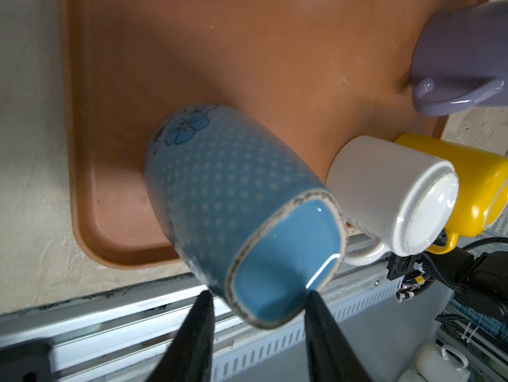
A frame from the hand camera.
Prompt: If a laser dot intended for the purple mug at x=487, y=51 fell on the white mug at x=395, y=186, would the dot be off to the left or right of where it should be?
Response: left

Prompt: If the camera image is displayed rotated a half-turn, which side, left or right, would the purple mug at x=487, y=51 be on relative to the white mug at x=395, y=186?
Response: left

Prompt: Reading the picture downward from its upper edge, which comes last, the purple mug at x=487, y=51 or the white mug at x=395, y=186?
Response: the white mug

